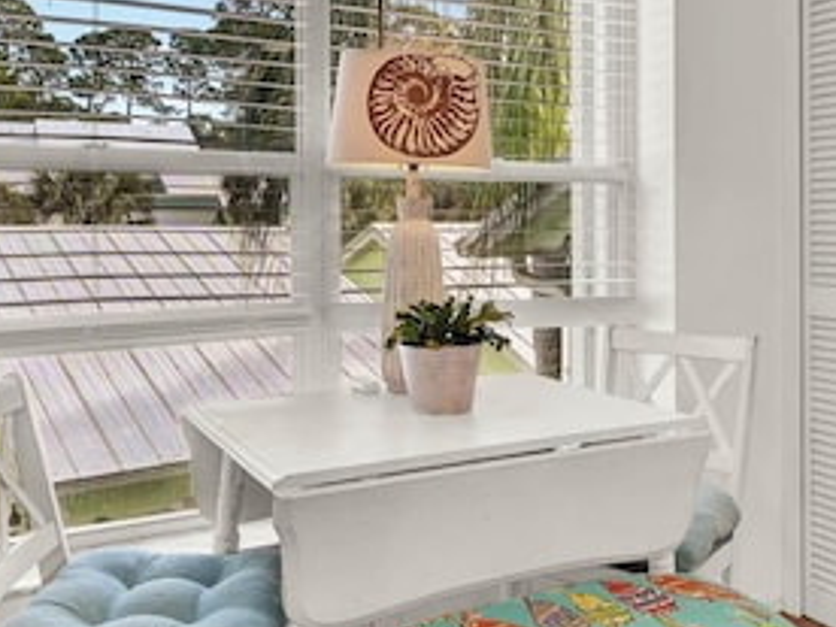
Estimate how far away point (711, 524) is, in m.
1.953
